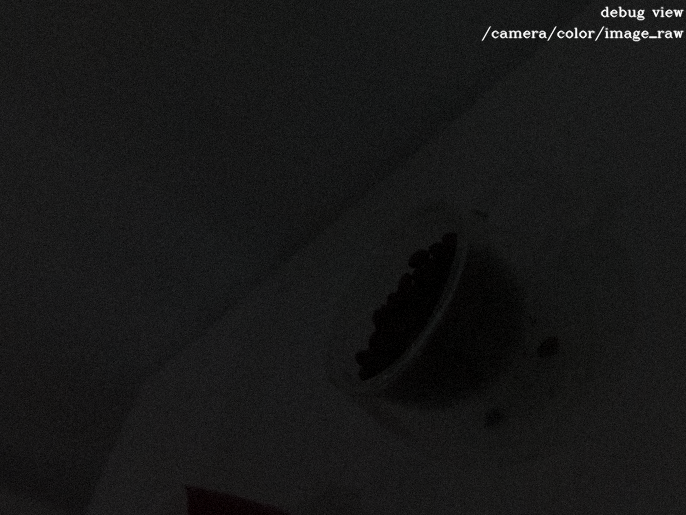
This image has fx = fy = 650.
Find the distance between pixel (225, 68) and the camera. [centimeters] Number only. 51.8
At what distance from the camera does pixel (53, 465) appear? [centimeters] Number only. 129.4
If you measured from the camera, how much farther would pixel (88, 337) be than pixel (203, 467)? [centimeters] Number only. 30.7
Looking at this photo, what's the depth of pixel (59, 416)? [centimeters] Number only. 110.7
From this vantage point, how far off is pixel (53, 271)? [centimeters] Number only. 77.6
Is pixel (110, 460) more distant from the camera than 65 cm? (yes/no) yes
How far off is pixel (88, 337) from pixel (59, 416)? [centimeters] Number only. 30.8
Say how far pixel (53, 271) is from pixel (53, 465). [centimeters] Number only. 69.0
